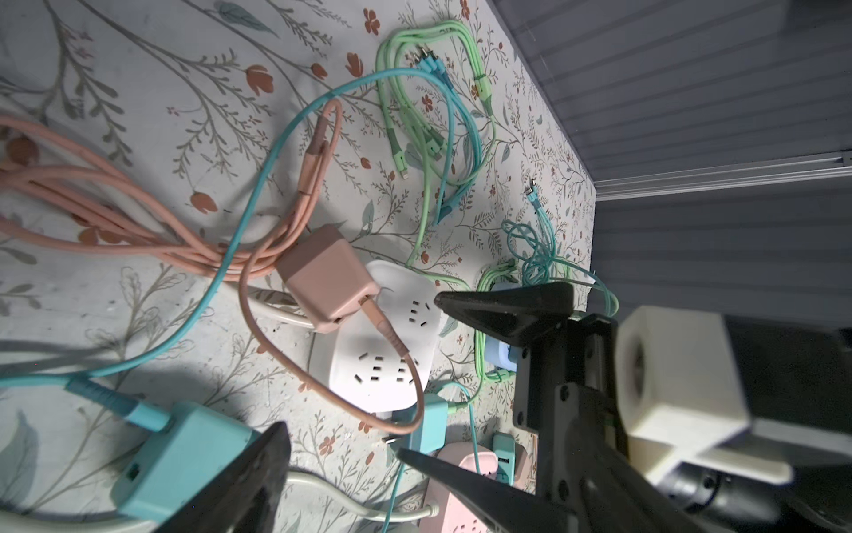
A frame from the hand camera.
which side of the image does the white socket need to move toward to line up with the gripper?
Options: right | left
right
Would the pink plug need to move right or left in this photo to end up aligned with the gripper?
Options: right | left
right
